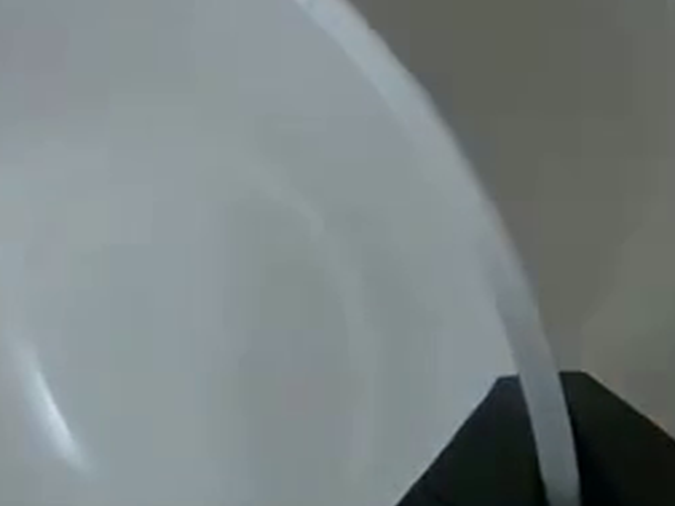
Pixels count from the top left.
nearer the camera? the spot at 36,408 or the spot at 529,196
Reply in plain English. Closer: the spot at 36,408
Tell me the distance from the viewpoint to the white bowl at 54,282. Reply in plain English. About 14.2 centimeters.
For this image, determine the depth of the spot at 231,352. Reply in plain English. Somewhere near 13.9 centimeters.
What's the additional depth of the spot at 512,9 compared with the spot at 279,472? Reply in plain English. 9.2 centimeters more distance.
